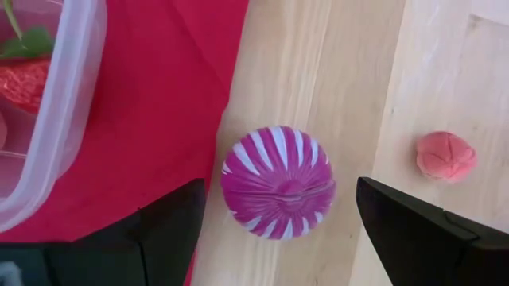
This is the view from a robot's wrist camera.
Operator: Judging by the photo, is the red fruit at (24, 75) more to the left or more to the right than the pink ball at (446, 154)?
[a] right
[b] left
Robot: b
Operator: Which direction in the image, down or up, should the pink ball be moved toward the red fruit at (24, 75)?
[a] up
[b] down
Robot: a
